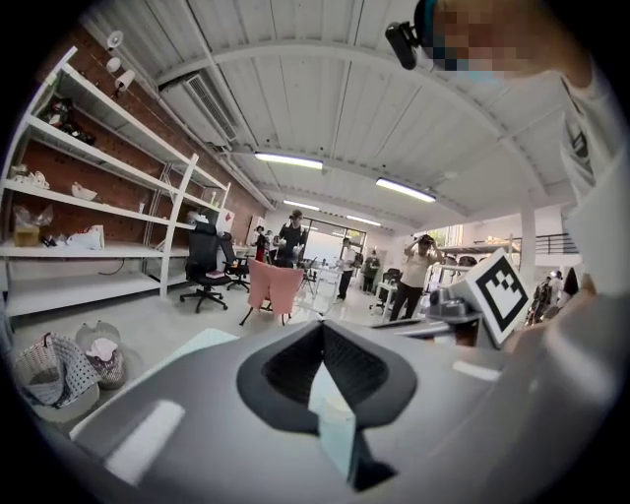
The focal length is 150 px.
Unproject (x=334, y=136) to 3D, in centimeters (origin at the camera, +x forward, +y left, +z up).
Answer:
(193.7, -27.6, 173.8)

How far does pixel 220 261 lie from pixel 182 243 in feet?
2.604

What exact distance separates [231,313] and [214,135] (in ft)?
9.144

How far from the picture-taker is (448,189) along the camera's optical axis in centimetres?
224.4

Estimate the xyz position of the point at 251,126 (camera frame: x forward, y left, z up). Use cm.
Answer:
(193.9, 107.5, 206.4)

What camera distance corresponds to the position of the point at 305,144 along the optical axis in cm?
226.7

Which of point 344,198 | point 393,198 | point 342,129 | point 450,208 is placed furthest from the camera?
point 344,198

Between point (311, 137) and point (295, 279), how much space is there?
2203 millimetres

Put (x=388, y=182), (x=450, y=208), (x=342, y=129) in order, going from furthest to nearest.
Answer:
(x=450, y=208) > (x=388, y=182) > (x=342, y=129)

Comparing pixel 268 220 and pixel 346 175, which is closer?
pixel 346 175

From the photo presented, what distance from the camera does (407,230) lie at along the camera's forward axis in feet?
15.802

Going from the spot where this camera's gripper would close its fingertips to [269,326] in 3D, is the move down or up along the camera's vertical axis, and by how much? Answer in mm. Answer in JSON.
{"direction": "down", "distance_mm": 929}

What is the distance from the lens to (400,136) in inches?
62.16

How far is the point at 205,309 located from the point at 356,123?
3.170 metres

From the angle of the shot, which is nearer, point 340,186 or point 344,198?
point 340,186

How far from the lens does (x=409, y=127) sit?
4.532 feet

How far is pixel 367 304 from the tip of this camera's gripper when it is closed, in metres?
4.086

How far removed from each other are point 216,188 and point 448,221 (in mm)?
5922

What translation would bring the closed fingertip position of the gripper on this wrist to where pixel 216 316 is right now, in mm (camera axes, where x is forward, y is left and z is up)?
(1444, 1247, -772)

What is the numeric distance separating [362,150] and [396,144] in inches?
21.62

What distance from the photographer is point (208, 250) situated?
1914mm

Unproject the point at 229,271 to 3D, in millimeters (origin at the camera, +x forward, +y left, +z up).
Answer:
(2618, 1659, -407)

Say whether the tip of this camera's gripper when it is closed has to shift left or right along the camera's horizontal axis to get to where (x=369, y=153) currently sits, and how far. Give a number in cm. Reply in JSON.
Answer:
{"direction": "right", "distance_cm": 87.5}

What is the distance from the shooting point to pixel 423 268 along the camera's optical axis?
6.826ft

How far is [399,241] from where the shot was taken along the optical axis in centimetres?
502.9

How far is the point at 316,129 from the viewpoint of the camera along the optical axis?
6.153ft
